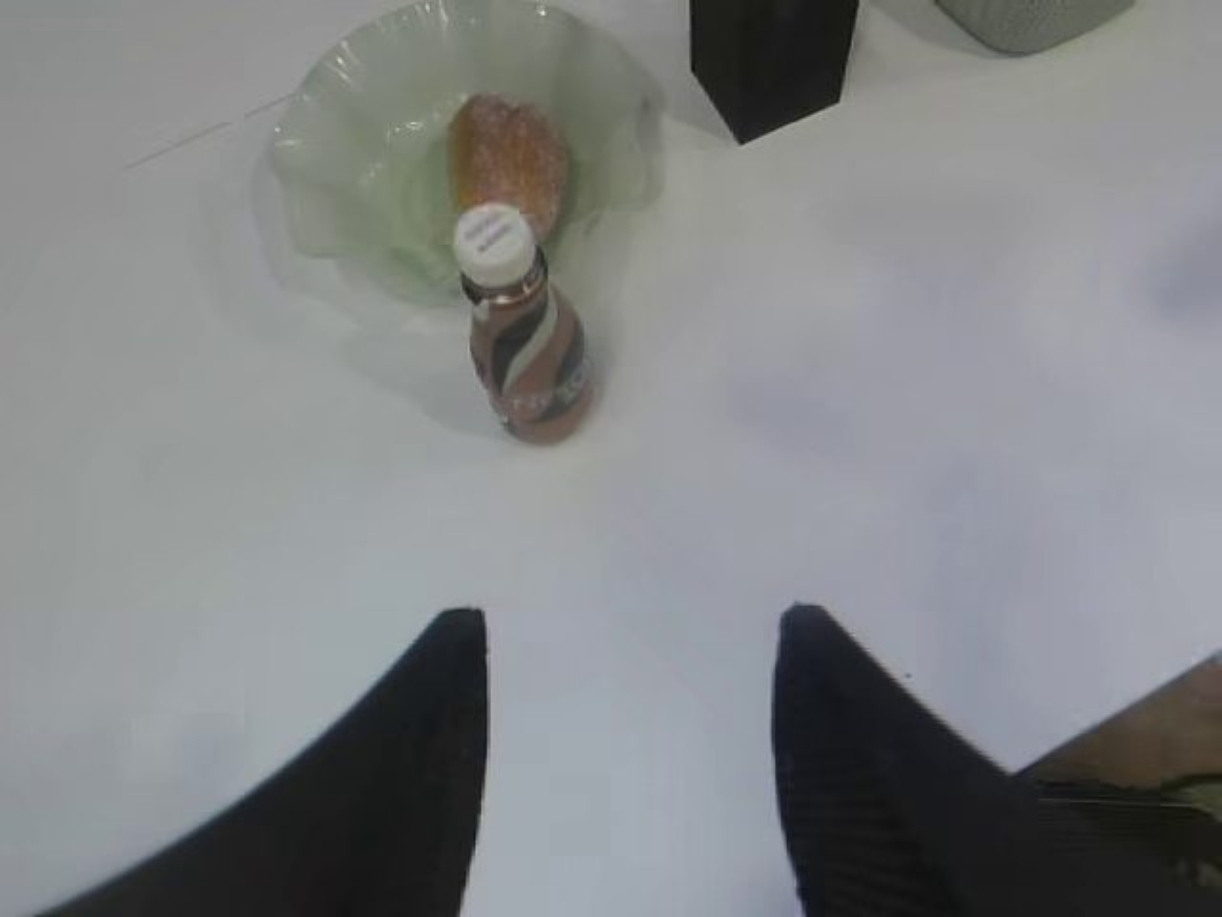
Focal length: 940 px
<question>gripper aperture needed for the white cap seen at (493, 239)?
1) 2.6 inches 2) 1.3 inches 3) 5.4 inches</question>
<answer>2)</answer>
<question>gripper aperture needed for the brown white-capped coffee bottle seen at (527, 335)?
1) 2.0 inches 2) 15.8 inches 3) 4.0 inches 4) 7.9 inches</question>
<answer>1)</answer>
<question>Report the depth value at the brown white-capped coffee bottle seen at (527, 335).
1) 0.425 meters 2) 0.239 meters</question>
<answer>1)</answer>
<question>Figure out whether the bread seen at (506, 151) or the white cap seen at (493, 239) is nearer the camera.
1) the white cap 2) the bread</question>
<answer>1)</answer>
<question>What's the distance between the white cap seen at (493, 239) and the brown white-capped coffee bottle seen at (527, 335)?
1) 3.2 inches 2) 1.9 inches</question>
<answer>2)</answer>
